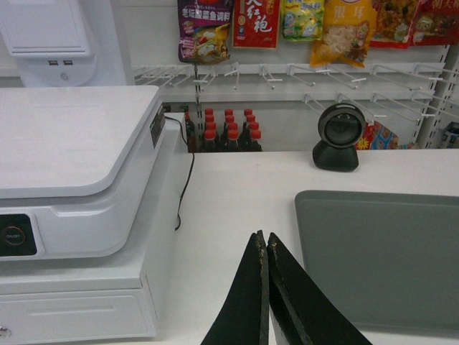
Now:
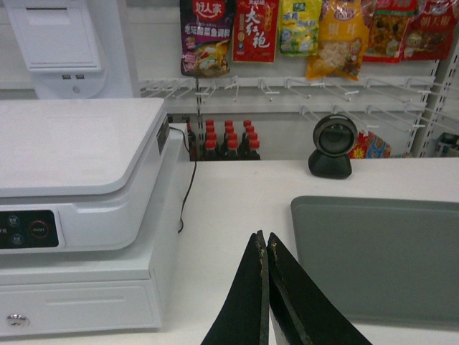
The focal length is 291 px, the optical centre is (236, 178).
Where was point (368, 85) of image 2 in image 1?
[375, 72]
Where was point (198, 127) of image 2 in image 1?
[197, 116]
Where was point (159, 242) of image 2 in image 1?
[153, 245]
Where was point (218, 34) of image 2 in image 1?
[217, 18]
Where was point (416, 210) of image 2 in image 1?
[427, 206]
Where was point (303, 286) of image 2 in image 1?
on the gripper
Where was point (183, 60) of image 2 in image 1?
[180, 45]
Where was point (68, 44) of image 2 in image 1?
[53, 27]
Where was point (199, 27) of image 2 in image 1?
[197, 10]
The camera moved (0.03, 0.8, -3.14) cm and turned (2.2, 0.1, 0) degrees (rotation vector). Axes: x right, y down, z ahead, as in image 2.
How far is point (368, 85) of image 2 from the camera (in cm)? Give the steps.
Same point in image 1: (375, 72)
Lens distortion: small
Corrected for the turn = (375, 72) rotated by (-2.2, -0.1, 0) degrees = (373, 85)
Disparity in x = 373 - 368 = 5 px, too small to triangulate
Estimated depth ≈ 106.2 cm
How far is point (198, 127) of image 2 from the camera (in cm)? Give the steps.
Same point in image 1: (197, 116)
Lens distortion: small
Corrected for the turn = (197, 116) rotated by (-2.2, -0.1, 0) degrees = (197, 128)
Disparity in x = 197 - 198 = -1 px, too small to triangulate
Estimated depth ≈ 110.8 cm
